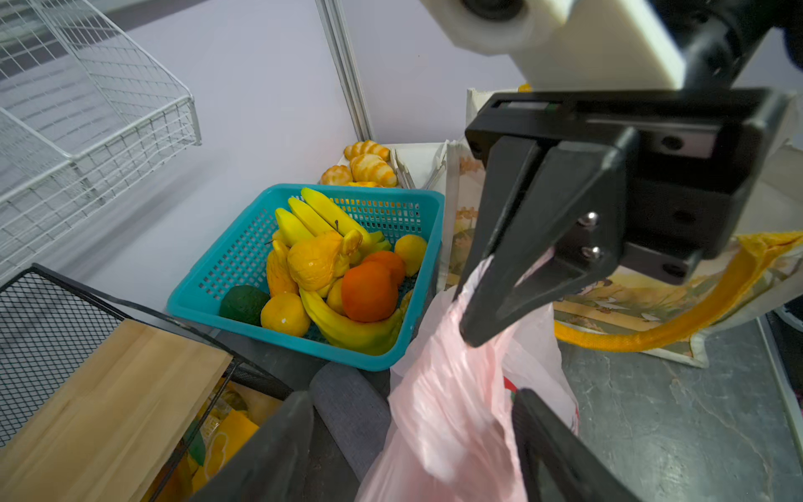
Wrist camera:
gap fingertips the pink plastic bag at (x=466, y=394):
2.4 cm.
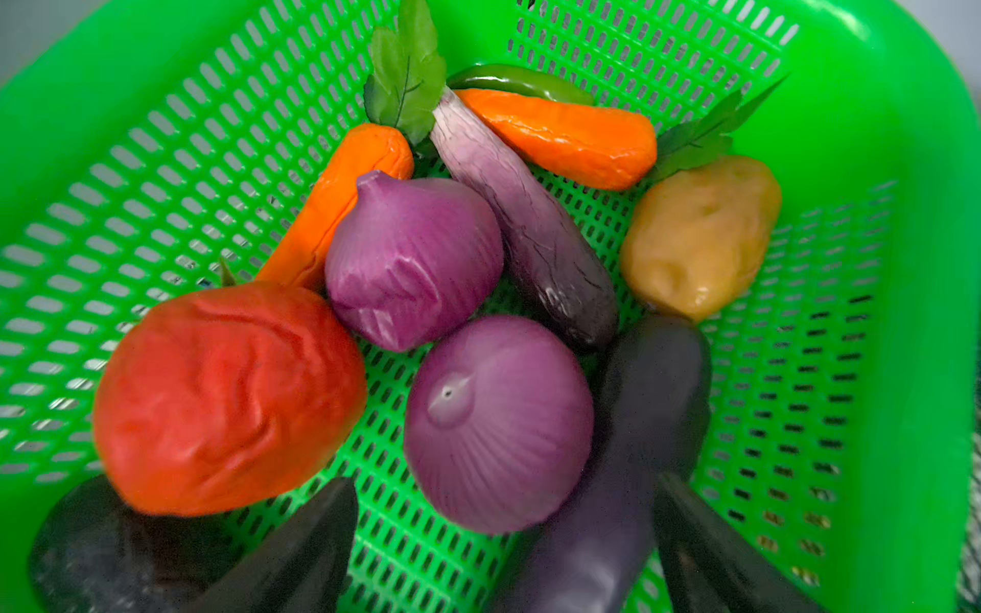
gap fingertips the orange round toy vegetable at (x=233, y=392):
7.9 cm.
